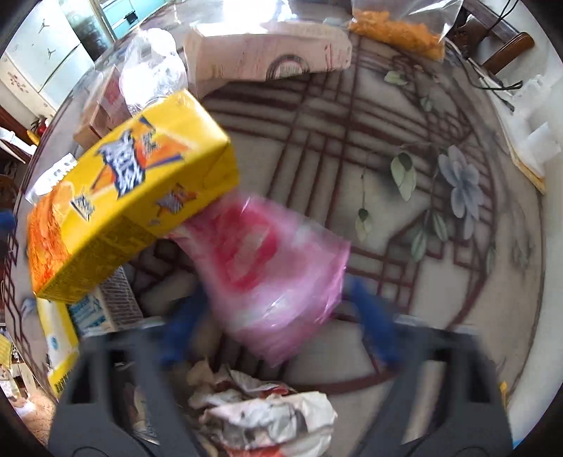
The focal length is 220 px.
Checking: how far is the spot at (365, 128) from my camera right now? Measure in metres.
0.163 m from the camera.
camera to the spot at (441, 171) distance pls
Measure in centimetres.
That's 15.6 cm.
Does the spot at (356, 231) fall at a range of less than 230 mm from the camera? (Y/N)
Y.
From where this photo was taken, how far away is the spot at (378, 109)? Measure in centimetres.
It's 16.9 cm away.
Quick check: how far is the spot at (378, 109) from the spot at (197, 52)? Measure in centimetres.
About 16.3 cm.
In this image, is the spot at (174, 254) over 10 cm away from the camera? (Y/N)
Y.
